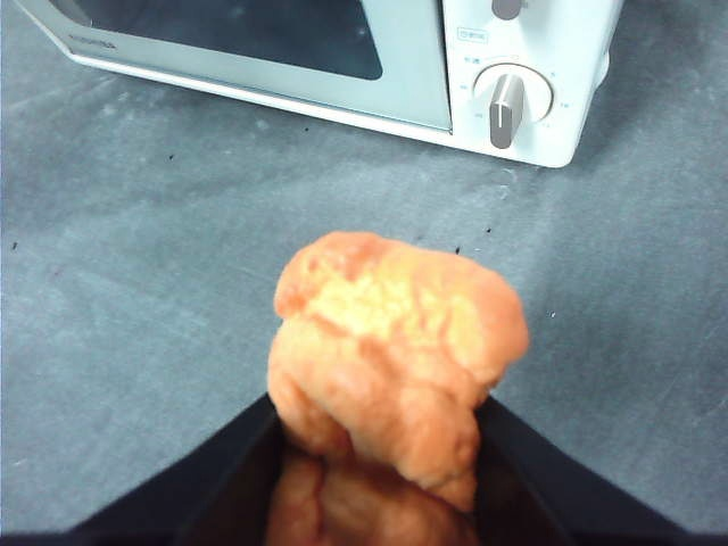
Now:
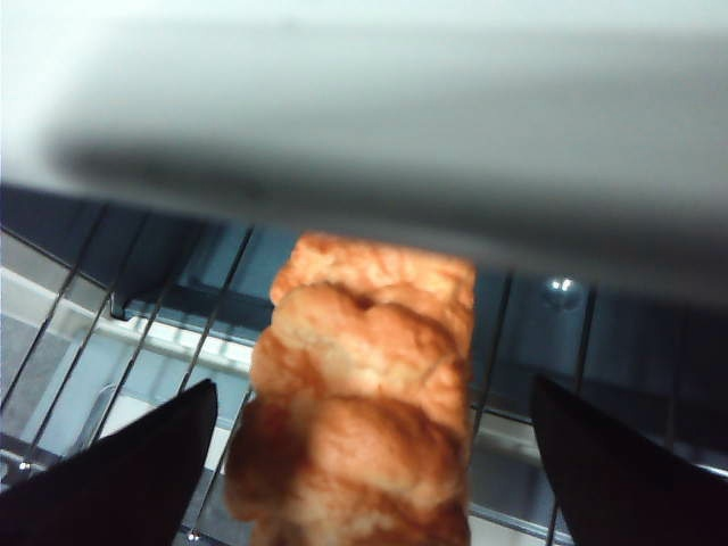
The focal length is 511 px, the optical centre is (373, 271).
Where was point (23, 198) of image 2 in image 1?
out of view
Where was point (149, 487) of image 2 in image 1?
on the gripper
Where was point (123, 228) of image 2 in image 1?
out of view
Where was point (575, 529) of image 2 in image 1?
on the gripper
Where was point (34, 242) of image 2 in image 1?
out of view
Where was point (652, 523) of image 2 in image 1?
on the gripper
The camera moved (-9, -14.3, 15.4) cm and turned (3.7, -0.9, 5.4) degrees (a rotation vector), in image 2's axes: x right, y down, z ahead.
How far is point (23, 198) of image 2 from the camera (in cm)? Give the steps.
Same point in image 1: out of view, so can't triangulate
Estimated depth ≈ 17.7 cm
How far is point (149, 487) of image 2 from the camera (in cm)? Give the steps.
Same point in image 1: it moves with the camera, so can't triangulate
Estimated depth ≈ 9.3 cm
